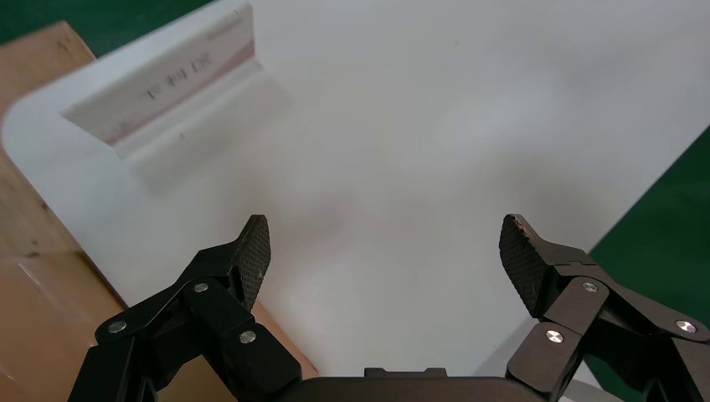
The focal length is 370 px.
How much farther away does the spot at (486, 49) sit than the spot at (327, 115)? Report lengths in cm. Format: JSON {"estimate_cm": 6.8}
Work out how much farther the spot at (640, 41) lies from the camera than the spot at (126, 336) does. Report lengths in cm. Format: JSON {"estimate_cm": 47.1}
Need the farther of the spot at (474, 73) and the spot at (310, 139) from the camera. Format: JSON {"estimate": "spot at (474, 73)"}
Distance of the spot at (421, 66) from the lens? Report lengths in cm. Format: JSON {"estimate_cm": 45.2}
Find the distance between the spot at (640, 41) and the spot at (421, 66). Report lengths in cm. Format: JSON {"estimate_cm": 38.5}
